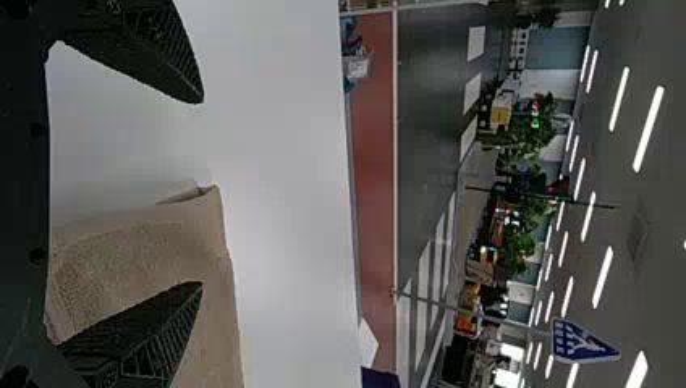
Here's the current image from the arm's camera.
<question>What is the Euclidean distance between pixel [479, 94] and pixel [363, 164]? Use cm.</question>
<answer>632.9 cm</answer>
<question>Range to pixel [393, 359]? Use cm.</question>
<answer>440.5 cm</answer>
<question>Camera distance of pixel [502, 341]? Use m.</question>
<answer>9.104 m</answer>
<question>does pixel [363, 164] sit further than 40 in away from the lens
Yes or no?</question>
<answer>Yes</answer>
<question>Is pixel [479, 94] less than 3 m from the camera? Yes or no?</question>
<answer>No</answer>
